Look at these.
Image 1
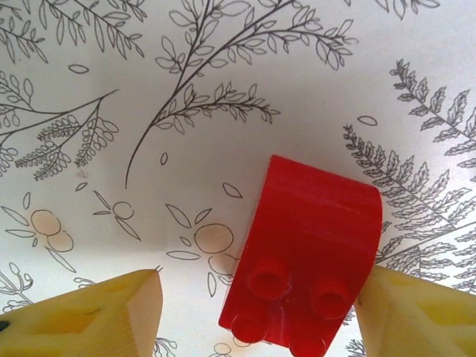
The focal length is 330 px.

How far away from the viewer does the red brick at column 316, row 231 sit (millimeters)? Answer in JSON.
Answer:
{"value_mm": 78}
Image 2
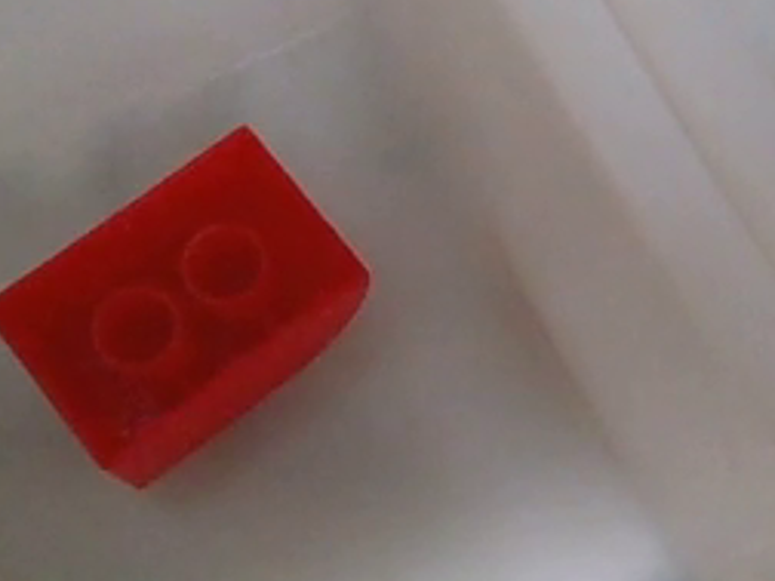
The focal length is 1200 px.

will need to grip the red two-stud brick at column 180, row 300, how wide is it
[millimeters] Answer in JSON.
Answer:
{"value_mm": 47}
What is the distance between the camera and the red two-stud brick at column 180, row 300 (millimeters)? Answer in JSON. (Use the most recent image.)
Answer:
{"value_mm": 177}
